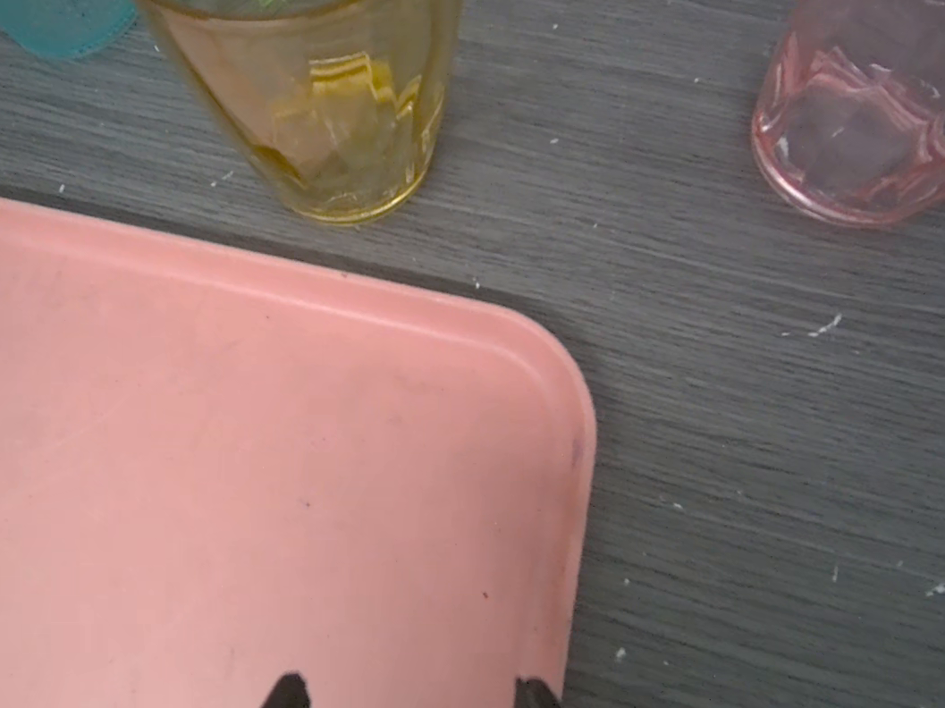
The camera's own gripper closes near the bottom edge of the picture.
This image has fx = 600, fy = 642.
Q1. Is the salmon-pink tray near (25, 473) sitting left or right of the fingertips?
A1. Confirmed: left.

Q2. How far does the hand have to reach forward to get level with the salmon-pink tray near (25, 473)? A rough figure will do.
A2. About 3 inches, forward only.

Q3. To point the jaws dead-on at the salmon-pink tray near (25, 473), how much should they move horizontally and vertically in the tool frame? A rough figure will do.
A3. Go 5 inches to the left and 1 inch down.

